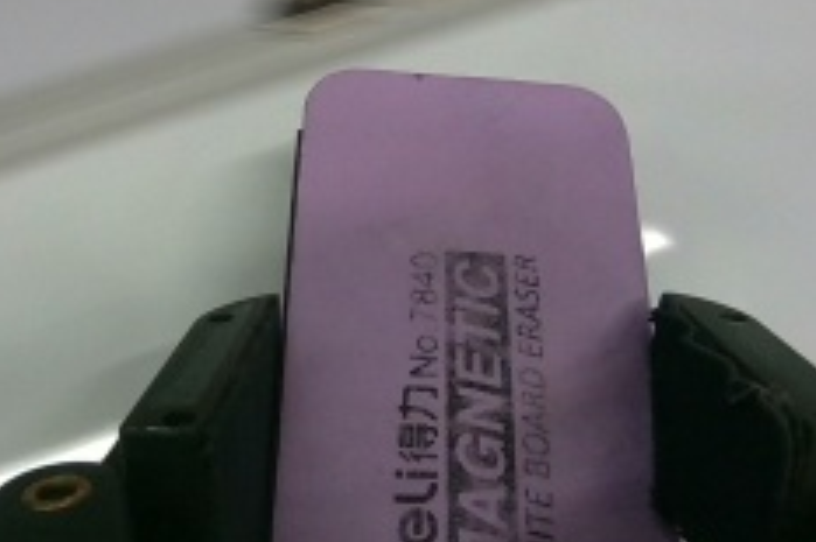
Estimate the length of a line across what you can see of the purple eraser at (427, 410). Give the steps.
Actual span ≈ 4.3 cm
Edges: (285, 410), (649, 410)
Span in pixels = 649 - 285 = 364 px
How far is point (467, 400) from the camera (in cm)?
8.8
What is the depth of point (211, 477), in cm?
6.9
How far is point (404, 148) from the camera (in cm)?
10.1
